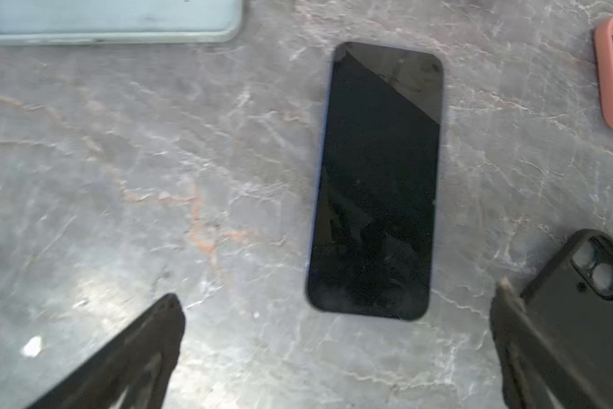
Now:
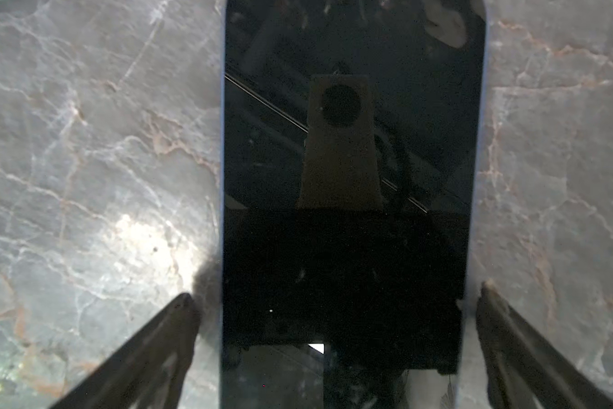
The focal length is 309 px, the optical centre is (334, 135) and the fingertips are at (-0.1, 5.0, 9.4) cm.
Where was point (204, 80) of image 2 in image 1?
[313, 88]
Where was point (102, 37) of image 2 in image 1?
[266, 64]
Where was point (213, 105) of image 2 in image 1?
[316, 100]
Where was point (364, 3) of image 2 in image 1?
[390, 62]
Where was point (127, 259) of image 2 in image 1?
[262, 174]
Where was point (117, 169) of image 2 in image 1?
[264, 127]
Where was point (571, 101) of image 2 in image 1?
[484, 115]
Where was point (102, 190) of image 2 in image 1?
[254, 136]
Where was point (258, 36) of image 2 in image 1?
[339, 71]
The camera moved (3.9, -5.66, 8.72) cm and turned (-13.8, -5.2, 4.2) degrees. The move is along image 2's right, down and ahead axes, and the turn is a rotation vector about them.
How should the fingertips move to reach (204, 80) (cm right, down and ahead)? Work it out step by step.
Same point in image 1: (313, 88)
Lens distortion: small
Corrected for the turn = (313, 88) rotated by (13.8, 5.2, -4.2) degrees = (334, 8)
Disparity in x = 334 - 204 = 130 px
Pixels from centre = 334 - 334 = 0 px
Depth = (focal length * move right - pixels from centre * move ahead) / disparity = (309 * 3.9 - 0 * 8.72) / 130 = (1205.1 - 0) / 130 = 1205.1 / 130 = 9.3 cm
Right of the camera = (x - centre x) * depth / focal length = (204 - 334) * 9.3 / 309 = -3.9 cm
Down from the camera = (y - centre y) * depth / focal length = (80 - 135) * 9.3 / 309 = -1.7 cm
From the fingertips = (right, down, depth) - fingertips = (-3.9, -1.7, 9.3) - (-0.1, 5.0, 9.4) = (-3.8, -6.7, -0.1) cm
Is that point where the fingertips would close? no
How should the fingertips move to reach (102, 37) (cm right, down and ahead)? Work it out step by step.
Same point in image 1: (266, 64)
Lens distortion: small
Corrected for the turn = (266, 64) rotated by (13.8, 5.2, -4.2) degrees = (282, -14)
Disparity in x = 282 - 102 = 180 px
Pixels from centre = 282 - 334 = -52 px
Depth = (focal length * move right - pixels from centre * move ahead) / disparity = (309 * 3.9 - (-52) * 8.72) / 180 = (1205.1 - (-453.44)) / 180 = 1658.54 / 180 = 9.2 cm
Right of the camera ~ -7.0 cm
Down from the camera ~ -2.7 cm
From the fingertips = (right, down, depth) - fingertips = (-7.0, -2.7, 9.2) - (-0.1, 5.0, 9.4) = (-6.9, -7.7, -0.2) cm
Is that point where the fingertips would close? no
